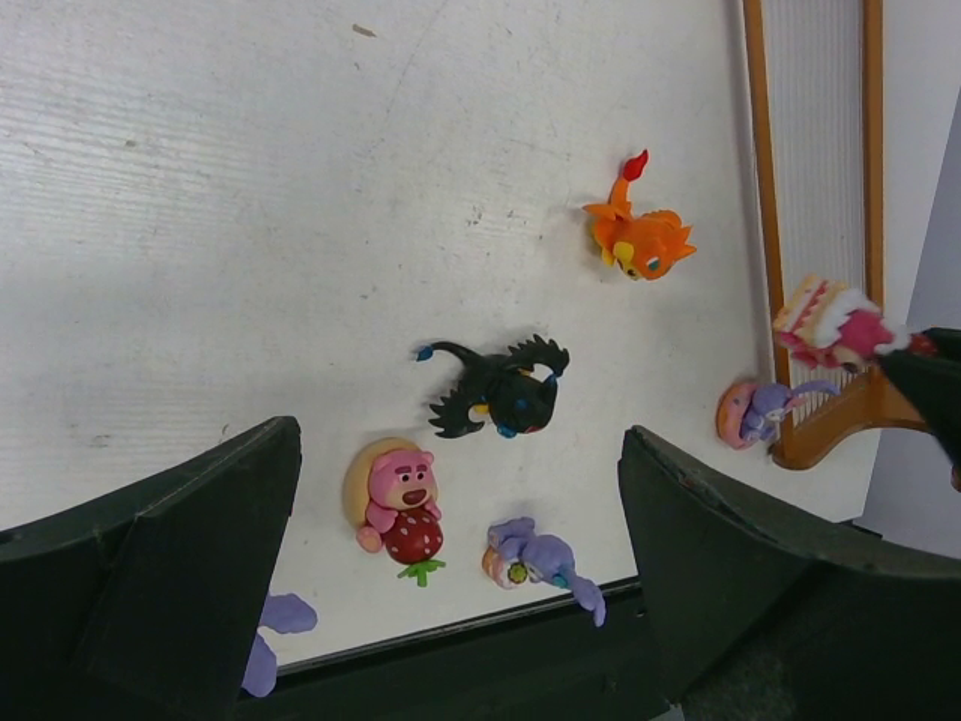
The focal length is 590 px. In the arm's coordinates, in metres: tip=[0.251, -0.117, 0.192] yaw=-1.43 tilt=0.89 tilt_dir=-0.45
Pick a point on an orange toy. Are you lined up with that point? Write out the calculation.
Orange toy: pixel (646, 244)
Spot straight below the gripper: (269, 347)
Offset right in the image ≈ 0.211 m
Offset up in the image ≈ 0.053 m
Image right, in the arm's axes = (cos(yaw), sin(yaw)) = (cos(-1.43), sin(-1.43)) = (0.140, -0.990)
Image up, in the arm's axes = (-sin(yaw), cos(yaw)) = (0.990, 0.140)
Move = offset right × image right + offset up × image up = 0.211 × (0.140, -0.990) + 0.053 × (0.990, 0.140) = (0.082, -0.201) m
New position = tip + move = (0.251, -0.117) + (0.082, -0.201) = (0.333, -0.318) m
Length of the move = √(0.082² + (-0.201)²) = 0.217 m
Lined up (within 0.02 m)? 0.217 ≥ 0.02, so no
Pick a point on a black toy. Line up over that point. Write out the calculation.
Black toy: pixel (499, 386)
Spot straight below the gripper: (269, 347)
Offset right in the image ≈ 0.116 m
Offset up in the image ≈ -0.028 m
Image right, in the arm's axes = (cos(yaw), sin(yaw)) = (cos(-1.43), sin(-1.43)) = (0.140, -0.990)
Image up, in the arm's axes = (-sin(yaw), cos(yaw)) = (0.990, 0.140)
Move = offset right × image right + offset up × image up = 0.116 × (0.140, -0.990) + (-0.028) × (0.990, 0.140) = (-0.011, -0.119) m
New position = tip + move = (0.251, -0.117) + (-0.011, -0.119) = (0.240, -0.236) m
Length of the move = √((-0.011)² + (-0.119)²) = 0.120 m
Lined up before the move (within 0.02 m)? 0.120 ≥ 0.02, so no
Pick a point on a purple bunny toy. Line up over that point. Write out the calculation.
Purple bunny toy: pixel (545, 555)
Spot straight below the gripper: (269, 347)
Offset right in the image ≈ 0.149 m
Offset up in the image ≈ -0.137 m
Image right, in the arm's axes = (cos(yaw), sin(yaw)) = (cos(-1.43), sin(-1.43)) = (0.140, -0.990)
Image up, in the arm's axes = (-sin(yaw), cos(yaw)) = (0.990, 0.140)
Move = offset right × image right + offset up × image up = 0.149 × (0.140, -0.990) + (-0.137) × (0.990, 0.140) = (-0.115, -0.167) m
New position = tip + move = (0.251, -0.117) + (-0.115, -0.167) = (0.136, -0.284) m
Length of the move = √((-0.115)² + (-0.167)²) = 0.203 m
Lined up before the move (within 0.02 m)? 0.203 ≥ 0.02, so no
